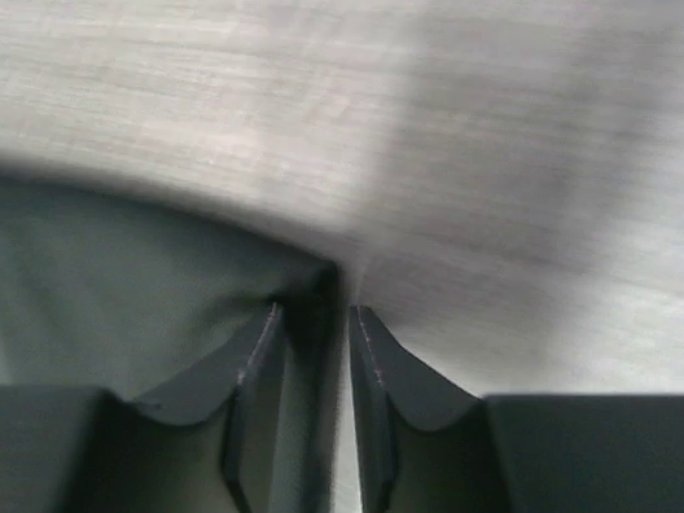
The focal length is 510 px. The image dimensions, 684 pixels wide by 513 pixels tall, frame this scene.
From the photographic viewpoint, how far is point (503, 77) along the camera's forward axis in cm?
11.4

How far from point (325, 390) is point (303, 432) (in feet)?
0.051

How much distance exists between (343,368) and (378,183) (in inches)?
2.36

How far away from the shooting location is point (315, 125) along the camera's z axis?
0.136 meters

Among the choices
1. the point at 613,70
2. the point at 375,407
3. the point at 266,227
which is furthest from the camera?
the point at 266,227

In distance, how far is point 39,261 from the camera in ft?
0.599

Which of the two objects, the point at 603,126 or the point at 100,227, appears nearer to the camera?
the point at 603,126

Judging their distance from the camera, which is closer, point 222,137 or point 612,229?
point 612,229

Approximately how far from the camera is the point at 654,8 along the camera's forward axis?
3.93 inches

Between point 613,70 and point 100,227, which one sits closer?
point 613,70

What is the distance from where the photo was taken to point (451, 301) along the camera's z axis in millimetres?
138

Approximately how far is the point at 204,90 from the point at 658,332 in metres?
0.134

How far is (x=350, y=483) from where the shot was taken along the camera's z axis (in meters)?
0.176

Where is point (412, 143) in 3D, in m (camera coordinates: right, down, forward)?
(0.018, -0.028, 0.127)

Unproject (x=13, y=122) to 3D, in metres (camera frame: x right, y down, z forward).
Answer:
(-0.122, -0.050, 0.182)

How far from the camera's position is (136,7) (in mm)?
145

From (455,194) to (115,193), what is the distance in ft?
0.375

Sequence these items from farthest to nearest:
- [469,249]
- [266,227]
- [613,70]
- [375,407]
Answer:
[266,227] → [469,249] → [613,70] → [375,407]

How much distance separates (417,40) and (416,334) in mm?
78

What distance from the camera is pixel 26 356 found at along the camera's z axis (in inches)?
7.80

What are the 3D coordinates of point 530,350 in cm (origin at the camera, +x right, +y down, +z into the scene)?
(4.9, 2.4, 13.4)

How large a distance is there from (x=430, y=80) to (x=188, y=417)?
0.309ft

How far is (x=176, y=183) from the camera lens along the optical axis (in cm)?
16.1
